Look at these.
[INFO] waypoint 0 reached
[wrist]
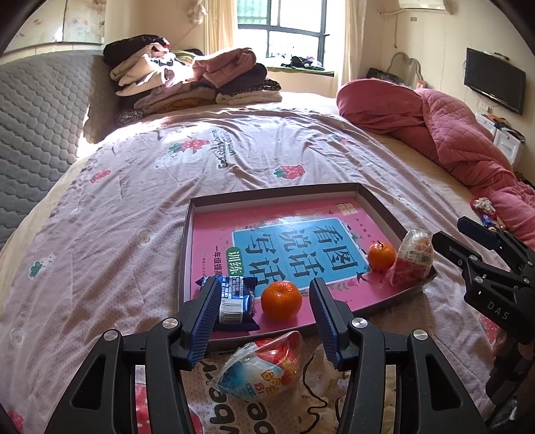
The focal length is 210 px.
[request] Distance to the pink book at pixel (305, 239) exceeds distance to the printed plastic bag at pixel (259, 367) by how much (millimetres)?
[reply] Around 169 mm
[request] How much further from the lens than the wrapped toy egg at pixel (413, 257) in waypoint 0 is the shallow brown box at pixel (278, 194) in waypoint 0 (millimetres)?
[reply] Around 151 mm
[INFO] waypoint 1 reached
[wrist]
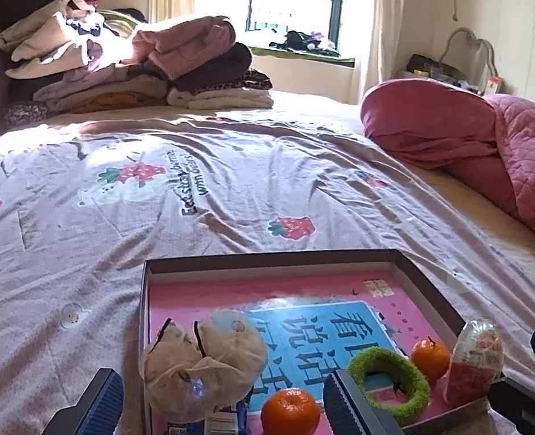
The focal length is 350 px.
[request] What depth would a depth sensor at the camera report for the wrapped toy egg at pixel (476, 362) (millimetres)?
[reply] Around 233 mm
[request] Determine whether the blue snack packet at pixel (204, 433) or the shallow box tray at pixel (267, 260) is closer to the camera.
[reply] The blue snack packet
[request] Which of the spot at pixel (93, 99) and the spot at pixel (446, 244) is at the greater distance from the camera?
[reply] The spot at pixel (93, 99)
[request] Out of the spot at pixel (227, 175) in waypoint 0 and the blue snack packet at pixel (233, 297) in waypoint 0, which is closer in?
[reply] The blue snack packet at pixel (233, 297) in waypoint 0
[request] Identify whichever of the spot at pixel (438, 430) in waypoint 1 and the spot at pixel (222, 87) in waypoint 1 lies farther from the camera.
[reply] The spot at pixel (222, 87) in waypoint 1
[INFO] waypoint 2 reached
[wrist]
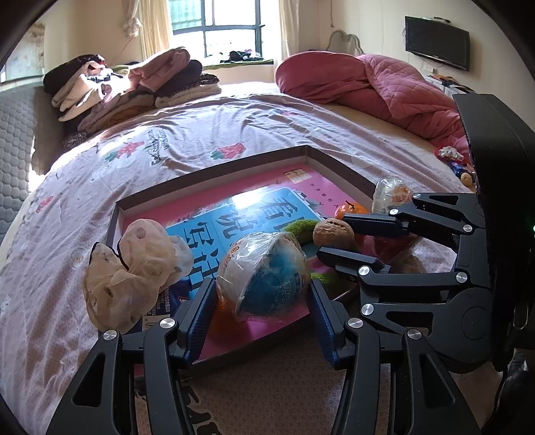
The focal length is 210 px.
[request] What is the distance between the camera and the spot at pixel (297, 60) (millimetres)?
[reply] Around 626 mm
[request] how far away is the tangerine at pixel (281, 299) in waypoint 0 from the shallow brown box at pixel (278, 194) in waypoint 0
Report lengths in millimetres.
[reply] Around 199 mm
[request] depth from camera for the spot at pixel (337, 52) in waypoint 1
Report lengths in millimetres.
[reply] Around 3037 mm
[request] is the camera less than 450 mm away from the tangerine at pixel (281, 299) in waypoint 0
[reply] Yes
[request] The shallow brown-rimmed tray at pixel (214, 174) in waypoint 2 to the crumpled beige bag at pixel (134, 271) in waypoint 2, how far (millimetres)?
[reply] Around 195 mm
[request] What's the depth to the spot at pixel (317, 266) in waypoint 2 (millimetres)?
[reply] Around 177 mm
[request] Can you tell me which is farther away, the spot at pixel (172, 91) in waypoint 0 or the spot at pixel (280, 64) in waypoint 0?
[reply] The spot at pixel (280, 64) in waypoint 0
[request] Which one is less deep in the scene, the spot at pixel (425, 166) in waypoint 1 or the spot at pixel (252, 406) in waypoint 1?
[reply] The spot at pixel (252, 406) in waypoint 1
